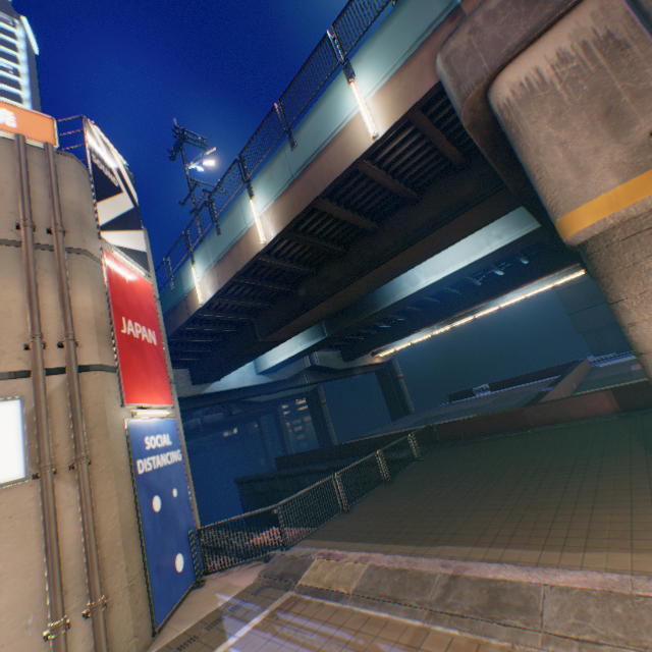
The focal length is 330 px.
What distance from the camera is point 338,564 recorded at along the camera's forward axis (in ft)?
22.8

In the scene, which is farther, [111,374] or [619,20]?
[111,374]

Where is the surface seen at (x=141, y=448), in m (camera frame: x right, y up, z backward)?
(-4.50, -2.99, -7.94)

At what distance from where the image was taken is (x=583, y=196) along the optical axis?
4934 mm

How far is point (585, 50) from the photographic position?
4883 millimetres

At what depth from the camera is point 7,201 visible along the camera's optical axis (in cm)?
742

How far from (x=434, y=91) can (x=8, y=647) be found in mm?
12969

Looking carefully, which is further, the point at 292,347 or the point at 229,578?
the point at 292,347

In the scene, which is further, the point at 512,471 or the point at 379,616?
the point at 512,471

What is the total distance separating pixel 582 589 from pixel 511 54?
26.5ft

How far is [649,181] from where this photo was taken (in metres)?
4.45

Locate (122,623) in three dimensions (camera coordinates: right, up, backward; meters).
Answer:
(-3.81, -5.58, -6.11)

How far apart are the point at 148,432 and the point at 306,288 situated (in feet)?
28.9

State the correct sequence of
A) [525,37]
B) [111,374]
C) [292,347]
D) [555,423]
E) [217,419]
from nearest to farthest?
[525,37] → [111,374] → [555,423] → [292,347] → [217,419]

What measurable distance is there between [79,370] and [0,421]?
155cm

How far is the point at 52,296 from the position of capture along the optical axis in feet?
24.0

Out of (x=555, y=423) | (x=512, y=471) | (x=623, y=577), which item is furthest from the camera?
(x=555, y=423)

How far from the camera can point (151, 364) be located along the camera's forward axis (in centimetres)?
964

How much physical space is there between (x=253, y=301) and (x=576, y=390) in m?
19.5

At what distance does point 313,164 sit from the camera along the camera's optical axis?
9.82 m

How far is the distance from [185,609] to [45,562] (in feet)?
11.3

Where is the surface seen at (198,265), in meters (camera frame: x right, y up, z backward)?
(-5.82, 2.76, -14.84)

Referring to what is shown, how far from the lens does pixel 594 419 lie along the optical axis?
11898 millimetres
